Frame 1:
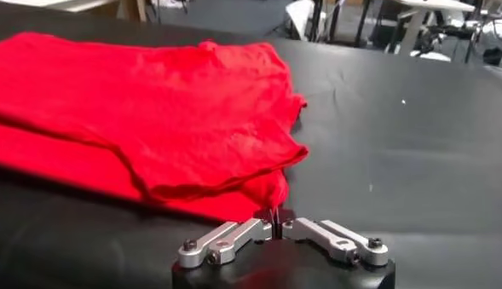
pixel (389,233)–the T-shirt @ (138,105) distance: 12in
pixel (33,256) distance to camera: 8in
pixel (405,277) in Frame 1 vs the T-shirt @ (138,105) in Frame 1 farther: the T-shirt @ (138,105) in Frame 1
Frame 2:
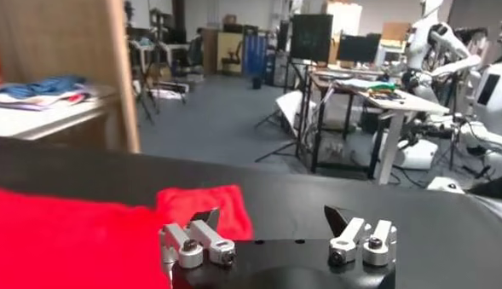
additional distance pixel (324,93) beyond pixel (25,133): 52in
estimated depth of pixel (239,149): 111in
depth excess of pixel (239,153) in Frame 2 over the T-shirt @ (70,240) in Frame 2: 91in
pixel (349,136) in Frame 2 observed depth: 133in
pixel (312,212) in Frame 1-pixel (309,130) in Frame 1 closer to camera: pixel (312,212) in Frame 1
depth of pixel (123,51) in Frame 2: 42in
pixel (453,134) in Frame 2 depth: 49in
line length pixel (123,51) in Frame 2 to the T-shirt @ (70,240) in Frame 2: 34in
